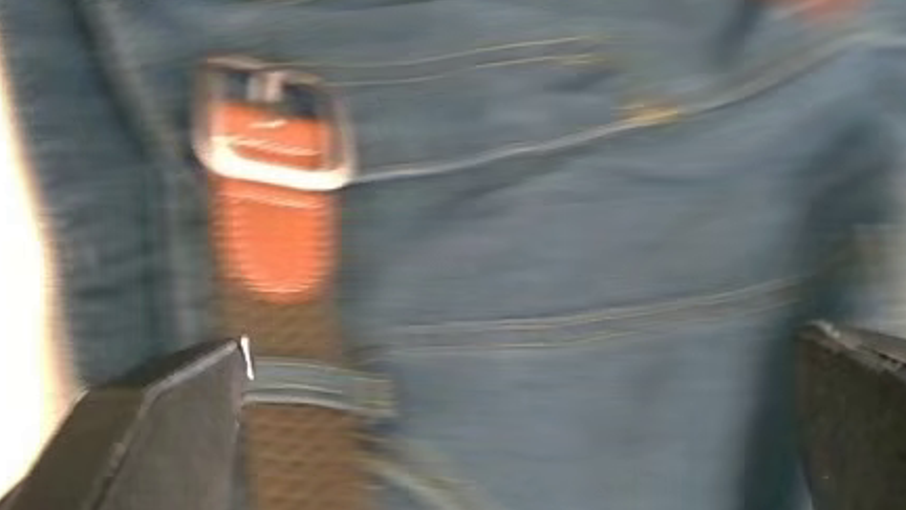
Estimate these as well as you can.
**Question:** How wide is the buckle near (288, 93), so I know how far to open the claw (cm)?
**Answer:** 4.5 cm

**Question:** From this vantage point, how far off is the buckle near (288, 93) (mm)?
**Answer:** 235 mm

